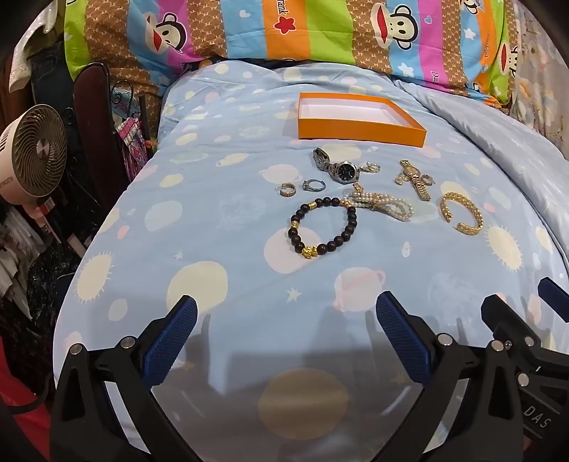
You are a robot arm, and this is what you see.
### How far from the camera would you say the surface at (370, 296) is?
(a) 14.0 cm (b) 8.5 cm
a

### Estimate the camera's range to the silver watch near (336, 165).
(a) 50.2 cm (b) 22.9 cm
b

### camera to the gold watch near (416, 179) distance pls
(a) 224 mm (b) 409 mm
a

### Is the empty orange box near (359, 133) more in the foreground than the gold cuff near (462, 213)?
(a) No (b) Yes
a

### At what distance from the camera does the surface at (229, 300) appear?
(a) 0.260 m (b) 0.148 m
b

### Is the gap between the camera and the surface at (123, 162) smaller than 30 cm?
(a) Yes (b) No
b

